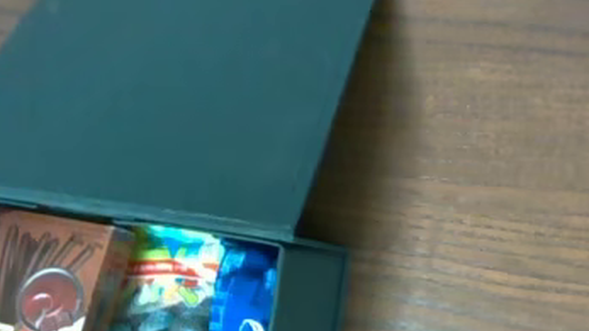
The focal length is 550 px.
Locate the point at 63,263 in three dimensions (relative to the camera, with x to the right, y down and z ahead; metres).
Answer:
(-0.110, 0.048, 0.278)

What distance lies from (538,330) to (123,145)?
0.680 feet

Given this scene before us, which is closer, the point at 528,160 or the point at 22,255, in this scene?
the point at 528,160

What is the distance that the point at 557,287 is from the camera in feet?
0.781

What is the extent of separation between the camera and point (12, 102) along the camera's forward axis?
293 millimetres

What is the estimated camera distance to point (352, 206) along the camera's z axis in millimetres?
282

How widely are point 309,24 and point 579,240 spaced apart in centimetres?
16.4

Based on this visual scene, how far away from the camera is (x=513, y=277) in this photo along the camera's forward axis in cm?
24.6

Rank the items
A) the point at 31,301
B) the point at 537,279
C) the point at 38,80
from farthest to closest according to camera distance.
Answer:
the point at 38,80 → the point at 31,301 → the point at 537,279

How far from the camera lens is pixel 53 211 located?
293 millimetres

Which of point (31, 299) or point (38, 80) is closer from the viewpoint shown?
point (31, 299)

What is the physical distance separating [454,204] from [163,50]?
0.536ft

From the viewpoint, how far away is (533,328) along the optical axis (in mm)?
239

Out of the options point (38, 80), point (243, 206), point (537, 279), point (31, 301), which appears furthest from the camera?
point (38, 80)

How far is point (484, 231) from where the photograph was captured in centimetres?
25.6

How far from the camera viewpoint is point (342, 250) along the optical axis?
0.880ft

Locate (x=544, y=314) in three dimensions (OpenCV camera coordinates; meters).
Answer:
(0.116, 0.069, 0.238)

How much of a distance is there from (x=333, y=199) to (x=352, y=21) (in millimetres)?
88

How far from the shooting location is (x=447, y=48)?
279mm

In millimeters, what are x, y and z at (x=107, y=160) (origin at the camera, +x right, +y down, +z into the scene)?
(-80, -1, 255)

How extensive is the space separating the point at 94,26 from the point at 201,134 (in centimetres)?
11.2

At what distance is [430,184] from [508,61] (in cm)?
7.2

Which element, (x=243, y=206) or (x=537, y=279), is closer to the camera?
(x=243, y=206)
